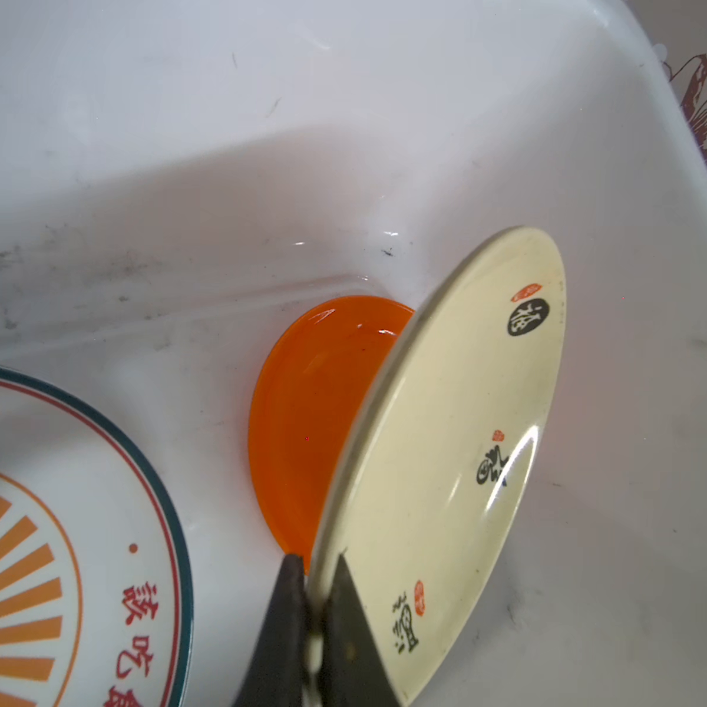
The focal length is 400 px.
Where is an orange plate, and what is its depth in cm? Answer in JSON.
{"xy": [315, 340], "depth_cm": 21.8}
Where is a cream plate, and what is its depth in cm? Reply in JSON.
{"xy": [433, 469], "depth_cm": 14.1}
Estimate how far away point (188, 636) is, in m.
0.150
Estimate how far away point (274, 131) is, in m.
0.160
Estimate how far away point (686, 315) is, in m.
0.165
